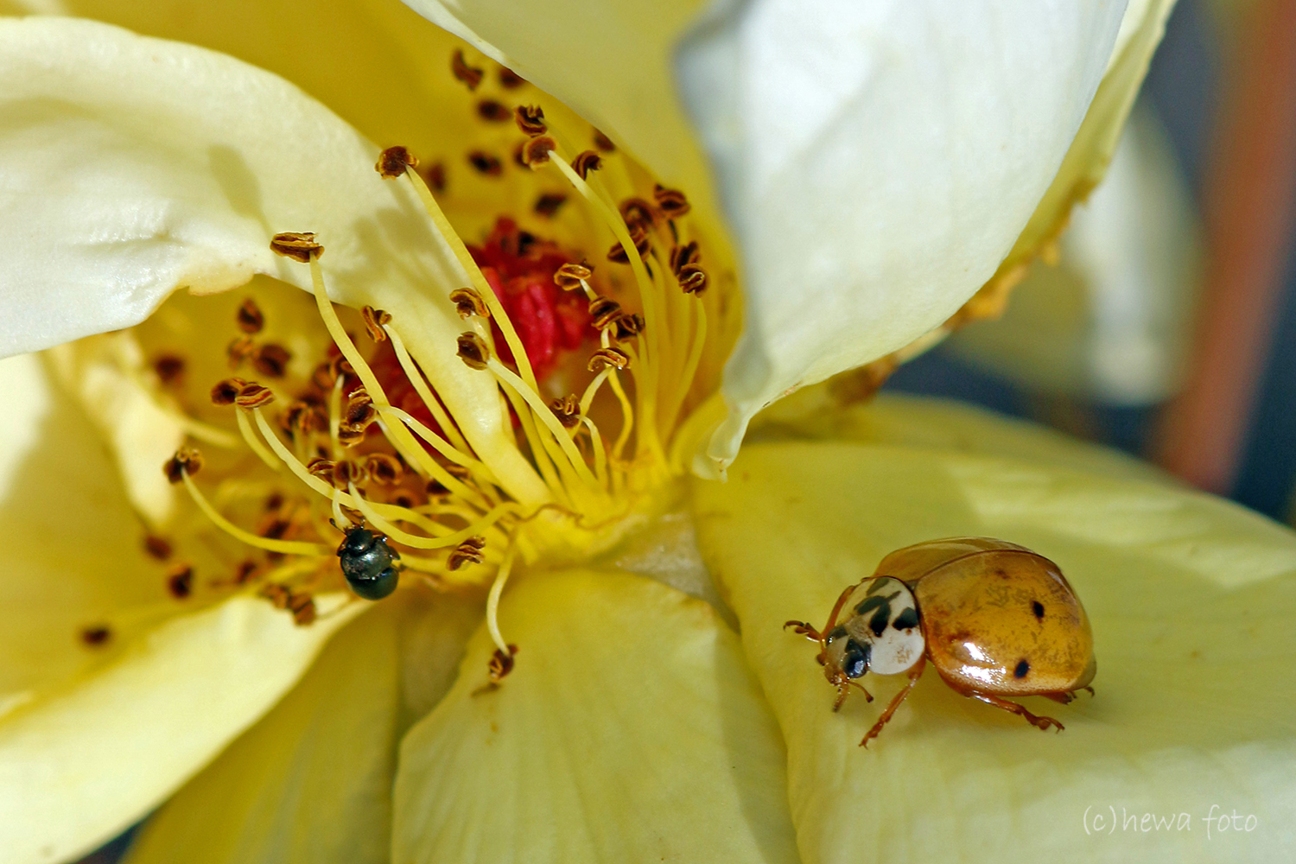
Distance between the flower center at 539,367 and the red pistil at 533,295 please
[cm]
Approx. 0.2 cm

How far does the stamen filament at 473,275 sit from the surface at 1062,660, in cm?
Approx. 1.9 cm

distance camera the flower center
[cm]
Approx. 5.9 cm

